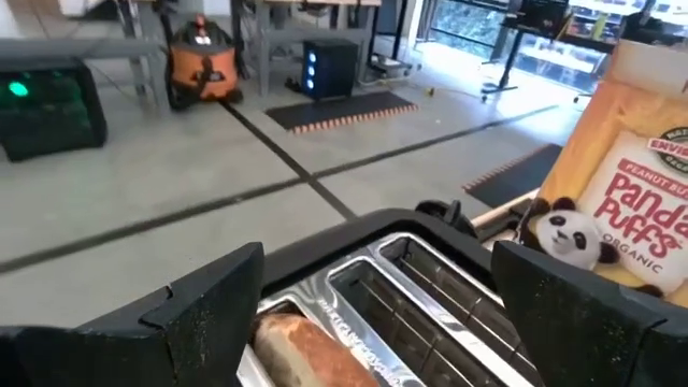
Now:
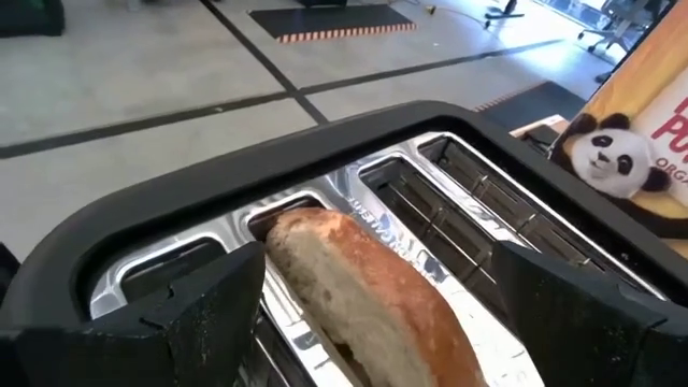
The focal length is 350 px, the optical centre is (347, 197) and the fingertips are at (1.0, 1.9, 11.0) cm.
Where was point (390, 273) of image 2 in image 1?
[331, 361]
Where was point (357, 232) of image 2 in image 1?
[309, 332]
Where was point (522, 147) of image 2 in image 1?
[470, 241]
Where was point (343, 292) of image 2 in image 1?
[305, 378]
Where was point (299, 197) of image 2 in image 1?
[280, 301]
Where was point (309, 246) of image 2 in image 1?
[281, 343]
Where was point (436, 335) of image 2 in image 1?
out of view
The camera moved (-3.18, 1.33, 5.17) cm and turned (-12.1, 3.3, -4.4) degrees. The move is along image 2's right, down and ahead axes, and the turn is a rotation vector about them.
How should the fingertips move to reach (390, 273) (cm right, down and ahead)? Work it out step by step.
In image 1: (331, 361)
Lens distortion: small
Corrected for the turn = (331, 361) rotated by (12.1, -3.3, 4.4) degrees = (304, 276)
Parallax in x = 304 - 390 = -86 px
Pixels from centre = 304 - 347 = -43 px
Depth = (focal length * move right - pixels from centre * move ahead) / parallax = (350 * (-3.18) - (-43) * 5.17) / (-86) = (-1113 - (-222.31)) / (-86) = -890.69 / (-86) = 10.4 cm
Right of the camera = (x - centre x) * depth / focal length = (390 - 347) * 10.4 / 350 = 1.3 cm
Down from the camera = (y - centre y) * depth / focal length = (273 - 197) * 10.4 / 350 = 2.3 cm
Offset = (right, down, depth) - fingertips = (1.3, 2.3, 10.4) - (1.0, 1.9, 11.0) = (0.3, 0.4, -0.6) cm
If I closed now, would that point be between the fingertips? yes
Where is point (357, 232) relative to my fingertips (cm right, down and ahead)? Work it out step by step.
In image 1: (309, 332)
Lens distortion: small
Corrected for the turn = (309, 332) rotated by (12.1, -3.3, 4.4) degrees = (284, 249)
Parallax in x = 284 - 357 = -73 px
Pixels from centre = 284 - 347 = -63 px
Depth = (focal length * move right - pixels from centre * move ahead) / parallax = (350 * (-3.18) - (-63) * 5.17) / (-73) = (-1113 - (-325.71)) / (-73) = -787.29 / (-73) = 10.8 cm
Right of the camera = (x - centre x) * depth / focal length = (357 - 347) * 10.8 / 350 = 0.3 cm
Down from the camera = (y - centre y) * depth / focal length = (232 - 197) * 10.8 / 350 = 1.1 cm
Offset = (right, down, depth) - fingertips = (0.3, 1.1, 10.8) - (1.0, 1.9, 11.0) = (-0.7, -0.8, -0.2) cm
If I closed now, would that point be between the fingertips? yes
